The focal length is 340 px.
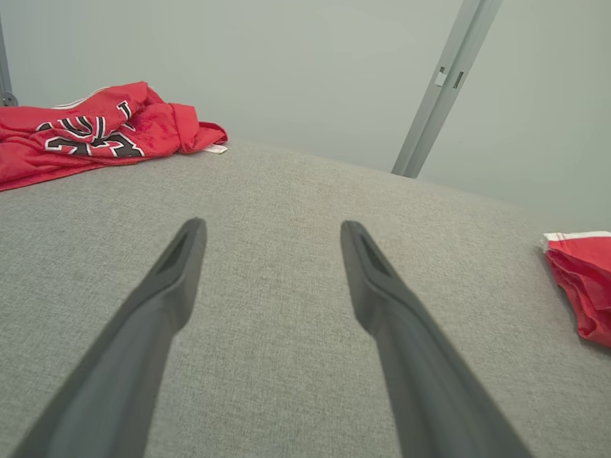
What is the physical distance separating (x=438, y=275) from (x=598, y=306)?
0.439 feet

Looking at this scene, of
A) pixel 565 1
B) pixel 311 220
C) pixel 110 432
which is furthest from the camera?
pixel 565 1

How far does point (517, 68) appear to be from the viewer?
73.6cm

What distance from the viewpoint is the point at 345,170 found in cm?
48.4

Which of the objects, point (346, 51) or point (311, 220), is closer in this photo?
point (311, 220)

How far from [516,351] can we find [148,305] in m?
0.291

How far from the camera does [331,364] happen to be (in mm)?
226

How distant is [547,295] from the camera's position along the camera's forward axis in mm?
342

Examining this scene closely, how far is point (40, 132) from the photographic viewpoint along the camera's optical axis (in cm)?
30.2

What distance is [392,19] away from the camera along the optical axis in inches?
26.48

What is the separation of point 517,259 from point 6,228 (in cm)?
48.6

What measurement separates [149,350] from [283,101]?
764mm

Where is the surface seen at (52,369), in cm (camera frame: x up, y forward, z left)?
(-8.1, 17.6, 14.4)

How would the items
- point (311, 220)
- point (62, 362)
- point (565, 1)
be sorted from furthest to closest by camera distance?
point (565, 1) > point (311, 220) > point (62, 362)

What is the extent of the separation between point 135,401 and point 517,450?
0.212 feet

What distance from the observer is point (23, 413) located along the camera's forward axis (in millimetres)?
158

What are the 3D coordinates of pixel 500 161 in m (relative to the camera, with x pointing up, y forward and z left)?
(0.164, 0.854, -0.465)

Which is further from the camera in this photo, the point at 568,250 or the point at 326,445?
the point at 568,250

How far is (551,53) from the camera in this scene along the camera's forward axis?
2.355 ft

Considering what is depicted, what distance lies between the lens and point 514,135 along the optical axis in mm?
818

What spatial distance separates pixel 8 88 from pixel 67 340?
0.898m

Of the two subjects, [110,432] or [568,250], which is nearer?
[110,432]

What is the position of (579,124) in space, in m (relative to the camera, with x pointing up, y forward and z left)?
(0.236, 0.802, -0.616)
